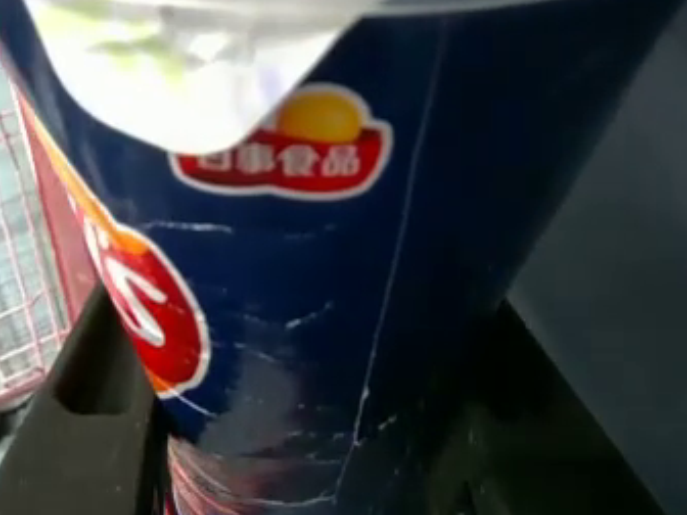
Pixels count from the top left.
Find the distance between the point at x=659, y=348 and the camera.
It's 0.254 metres away.

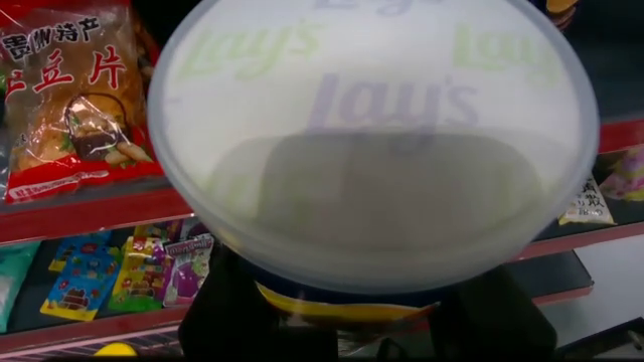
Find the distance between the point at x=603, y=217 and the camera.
It's 0.782 metres away.

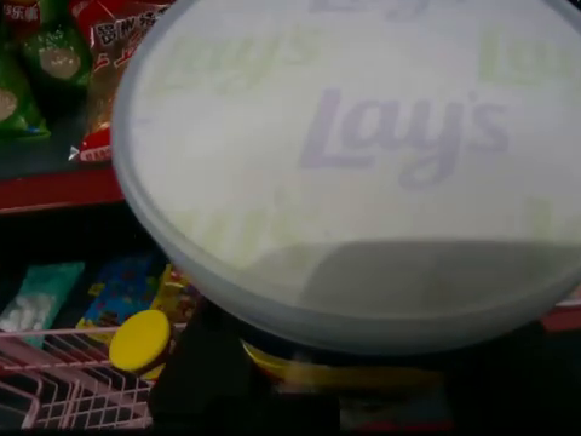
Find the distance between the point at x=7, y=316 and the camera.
It's 0.854 metres away.

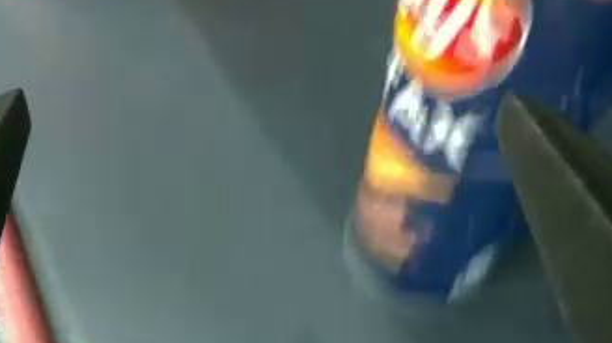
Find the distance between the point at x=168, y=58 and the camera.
It's 0.354 metres away.

